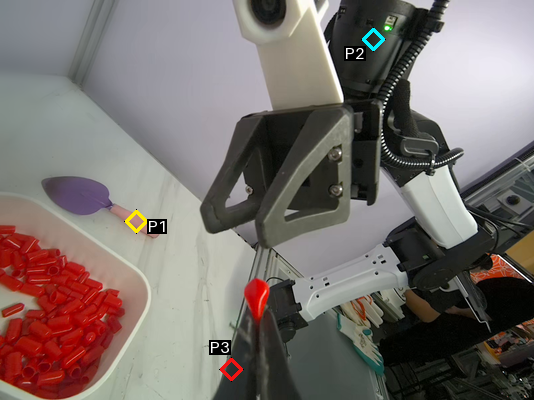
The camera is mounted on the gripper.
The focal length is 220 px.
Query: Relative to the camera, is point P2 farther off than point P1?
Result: No.
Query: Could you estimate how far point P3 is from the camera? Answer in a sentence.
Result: The camera's distance to point P3 comes out to 6.5 centimeters.
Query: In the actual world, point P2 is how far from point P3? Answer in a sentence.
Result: In the real scene, point P2 and point P3 are separated by 21.4 centimeters, point to point.
